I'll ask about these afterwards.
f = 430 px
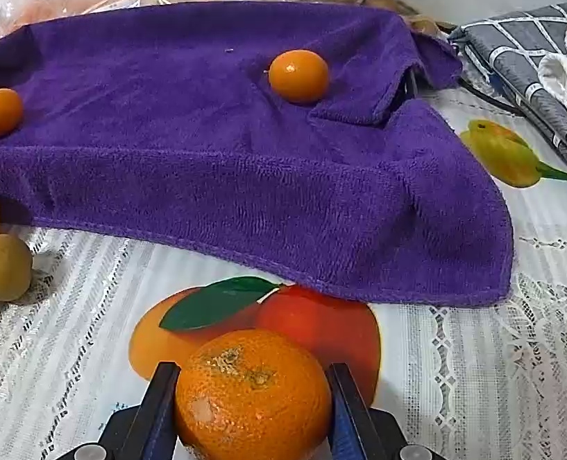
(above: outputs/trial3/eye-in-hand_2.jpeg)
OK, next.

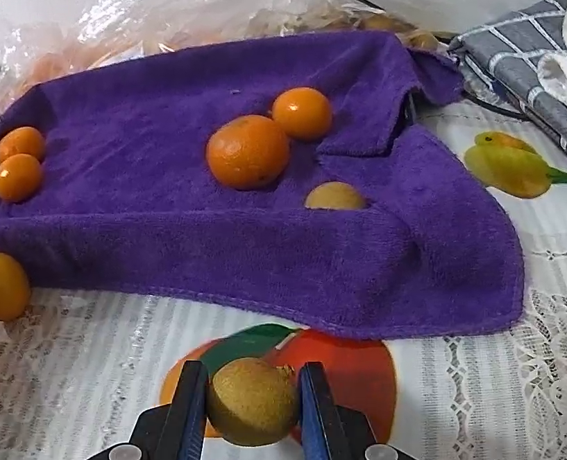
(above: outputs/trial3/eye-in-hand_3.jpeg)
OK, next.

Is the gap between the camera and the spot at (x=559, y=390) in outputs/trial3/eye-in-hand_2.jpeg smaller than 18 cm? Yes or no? Yes
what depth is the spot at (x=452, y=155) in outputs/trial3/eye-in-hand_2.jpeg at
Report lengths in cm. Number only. 14.2
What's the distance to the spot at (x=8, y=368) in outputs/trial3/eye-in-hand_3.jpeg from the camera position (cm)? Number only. 15.8
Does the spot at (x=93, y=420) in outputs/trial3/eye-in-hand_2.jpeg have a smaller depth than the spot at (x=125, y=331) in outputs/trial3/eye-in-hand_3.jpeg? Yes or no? Yes
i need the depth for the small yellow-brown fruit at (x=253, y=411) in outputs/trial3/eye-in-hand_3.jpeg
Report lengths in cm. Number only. 9.9
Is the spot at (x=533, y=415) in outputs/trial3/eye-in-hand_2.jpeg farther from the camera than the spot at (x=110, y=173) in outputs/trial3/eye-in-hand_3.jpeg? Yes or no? No
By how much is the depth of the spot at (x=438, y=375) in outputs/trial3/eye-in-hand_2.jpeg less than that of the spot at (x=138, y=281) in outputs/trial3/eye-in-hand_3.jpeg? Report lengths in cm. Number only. 5.0
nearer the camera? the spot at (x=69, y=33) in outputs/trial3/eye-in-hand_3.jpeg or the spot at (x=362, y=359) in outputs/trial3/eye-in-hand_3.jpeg spot at (x=362, y=359) in outputs/trial3/eye-in-hand_3.jpeg
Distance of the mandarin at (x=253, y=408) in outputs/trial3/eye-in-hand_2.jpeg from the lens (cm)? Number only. 9.0
